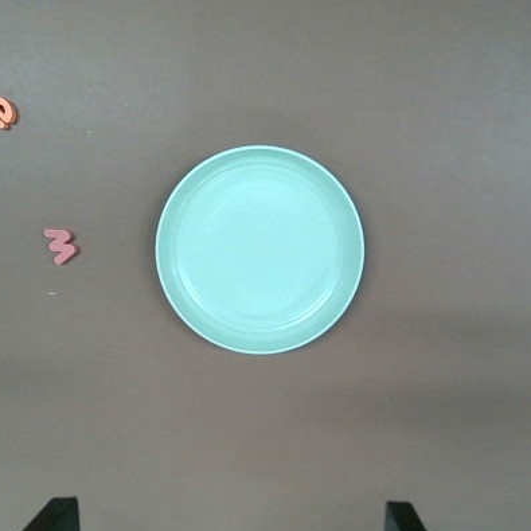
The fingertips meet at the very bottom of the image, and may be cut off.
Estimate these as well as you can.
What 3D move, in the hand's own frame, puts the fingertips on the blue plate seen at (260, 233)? Right by 4 mm, up by 107 mm and forward by 360 mm.
